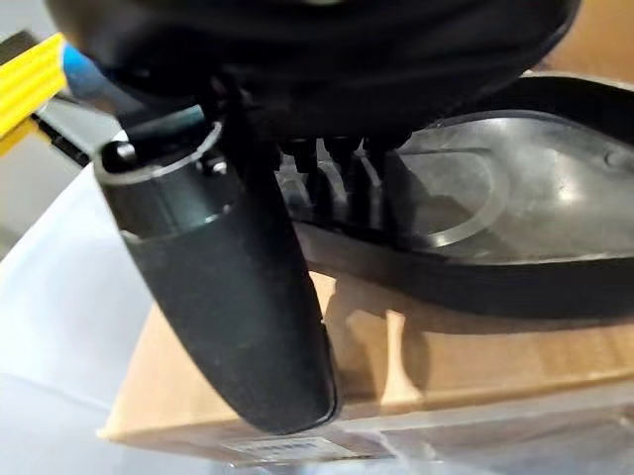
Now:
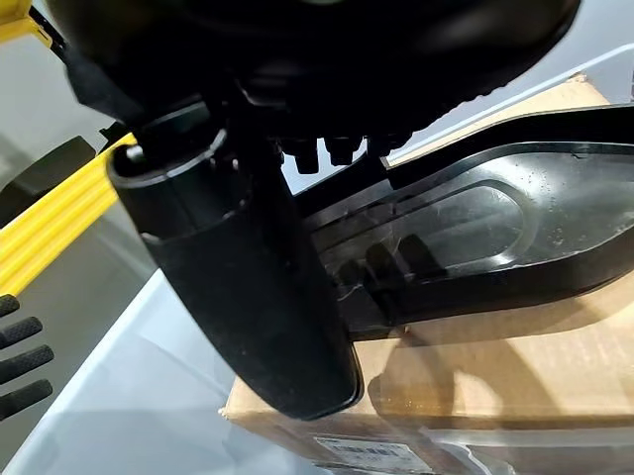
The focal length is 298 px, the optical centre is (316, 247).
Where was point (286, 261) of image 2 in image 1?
on the gripper
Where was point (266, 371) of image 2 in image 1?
on the gripper
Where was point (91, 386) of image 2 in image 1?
out of view
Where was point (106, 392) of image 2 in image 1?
out of view
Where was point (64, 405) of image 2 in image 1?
out of view
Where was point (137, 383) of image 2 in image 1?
out of view
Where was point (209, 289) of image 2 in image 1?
on the gripper
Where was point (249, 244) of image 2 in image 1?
on the gripper
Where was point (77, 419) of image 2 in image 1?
out of view
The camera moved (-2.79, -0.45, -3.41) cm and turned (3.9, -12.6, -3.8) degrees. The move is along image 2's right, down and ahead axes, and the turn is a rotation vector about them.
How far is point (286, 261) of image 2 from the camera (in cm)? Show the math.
Same point in image 1: it moves with the camera, so can't triangulate
Depth: about 7.0 cm
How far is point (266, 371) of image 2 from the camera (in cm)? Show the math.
Same point in image 1: it moves with the camera, so can't triangulate
Depth: about 8.1 cm
